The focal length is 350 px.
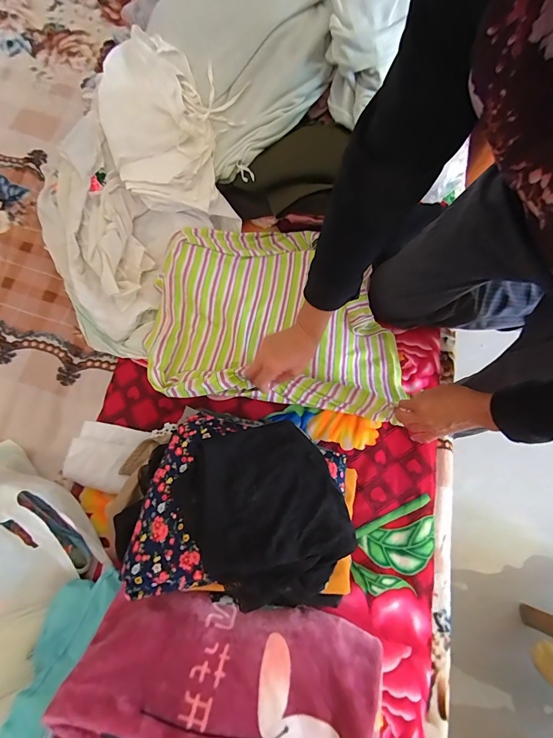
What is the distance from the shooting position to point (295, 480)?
428 millimetres

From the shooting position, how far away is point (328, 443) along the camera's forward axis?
0.616 m

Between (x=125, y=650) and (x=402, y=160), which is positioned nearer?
(x=402, y=160)

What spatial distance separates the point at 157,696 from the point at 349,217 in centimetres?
55.6

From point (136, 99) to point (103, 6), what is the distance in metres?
0.641

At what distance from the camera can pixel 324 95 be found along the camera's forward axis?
0.670 meters

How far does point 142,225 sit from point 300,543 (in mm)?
665

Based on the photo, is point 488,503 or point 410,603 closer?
point 410,603

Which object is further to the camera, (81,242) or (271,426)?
(81,242)

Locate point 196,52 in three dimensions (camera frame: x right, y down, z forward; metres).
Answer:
(-0.157, -0.620, 0.686)

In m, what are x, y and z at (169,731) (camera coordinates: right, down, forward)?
(-0.108, 0.368, 0.356)

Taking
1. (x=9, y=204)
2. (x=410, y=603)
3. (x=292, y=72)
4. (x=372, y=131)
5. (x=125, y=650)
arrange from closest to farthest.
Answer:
(x=372, y=131), (x=125, y=650), (x=410, y=603), (x=292, y=72), (x=9, y=204)

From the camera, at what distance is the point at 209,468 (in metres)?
0.405

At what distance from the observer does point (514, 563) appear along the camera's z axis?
1284 mm

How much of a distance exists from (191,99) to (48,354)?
1.950ft

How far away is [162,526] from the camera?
0.414 m

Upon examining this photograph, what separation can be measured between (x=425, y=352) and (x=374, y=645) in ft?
1.668

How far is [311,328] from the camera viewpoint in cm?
53.7

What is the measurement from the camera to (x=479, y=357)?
1242 millimetres

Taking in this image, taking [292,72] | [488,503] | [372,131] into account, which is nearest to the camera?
[372,131]

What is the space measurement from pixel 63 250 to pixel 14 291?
0.486ft

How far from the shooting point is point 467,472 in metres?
1.101

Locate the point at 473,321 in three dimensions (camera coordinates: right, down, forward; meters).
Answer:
(0.411, -0.098, 0.730)
